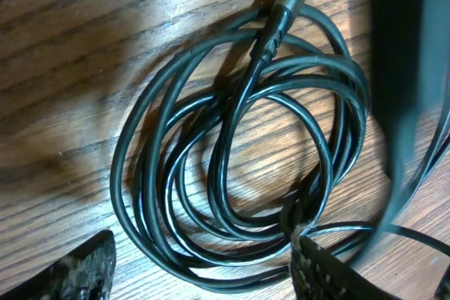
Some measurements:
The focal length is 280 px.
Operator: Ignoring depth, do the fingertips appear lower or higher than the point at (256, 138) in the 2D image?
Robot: Lower.
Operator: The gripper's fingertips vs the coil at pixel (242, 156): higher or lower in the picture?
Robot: Lower.
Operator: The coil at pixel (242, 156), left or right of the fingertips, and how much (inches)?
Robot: Right by 0.6 inches.
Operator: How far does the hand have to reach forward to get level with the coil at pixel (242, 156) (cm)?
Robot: 3.8 centimeters.
